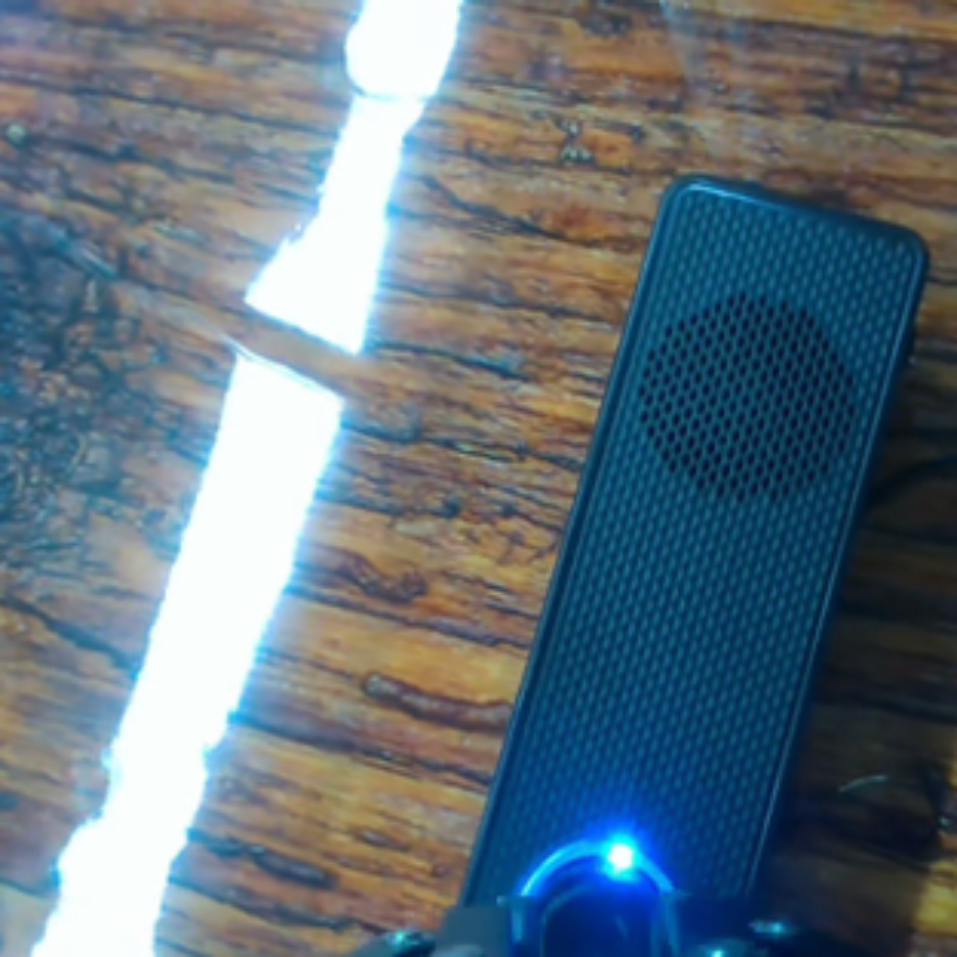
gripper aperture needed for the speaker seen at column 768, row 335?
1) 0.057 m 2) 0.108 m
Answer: 1) 0.057 m
